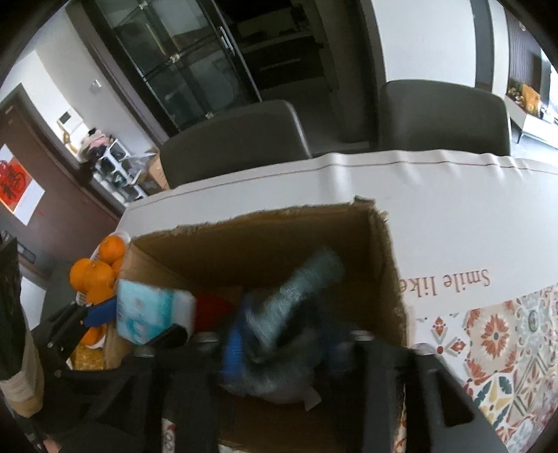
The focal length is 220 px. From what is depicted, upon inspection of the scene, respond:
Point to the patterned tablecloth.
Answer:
(495, 335)

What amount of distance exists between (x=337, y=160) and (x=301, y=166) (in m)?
0.07

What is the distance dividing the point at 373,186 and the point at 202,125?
373 millimetres

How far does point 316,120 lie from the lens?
1.74 meters

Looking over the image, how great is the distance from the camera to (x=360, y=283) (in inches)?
9.18

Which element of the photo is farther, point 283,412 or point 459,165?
point 459,165

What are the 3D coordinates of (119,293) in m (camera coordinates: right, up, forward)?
(-0.140, -0.046, 0.142)

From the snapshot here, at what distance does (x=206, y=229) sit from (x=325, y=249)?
9.5 cm

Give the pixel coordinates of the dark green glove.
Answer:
[296, 289]

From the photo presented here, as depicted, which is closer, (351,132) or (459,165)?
(459,165)

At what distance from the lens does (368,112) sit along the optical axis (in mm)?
1187

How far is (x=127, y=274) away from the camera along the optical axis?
177 mm

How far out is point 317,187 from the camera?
351 millimetres

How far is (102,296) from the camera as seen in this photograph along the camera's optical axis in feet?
0.79

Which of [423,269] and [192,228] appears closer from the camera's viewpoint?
[192,228]

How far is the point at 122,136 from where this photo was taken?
1.18 meters

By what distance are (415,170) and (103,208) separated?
218.7 cm

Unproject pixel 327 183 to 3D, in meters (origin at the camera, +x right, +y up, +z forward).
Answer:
(0.076, 0.095, 0.348)

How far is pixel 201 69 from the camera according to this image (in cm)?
91.0
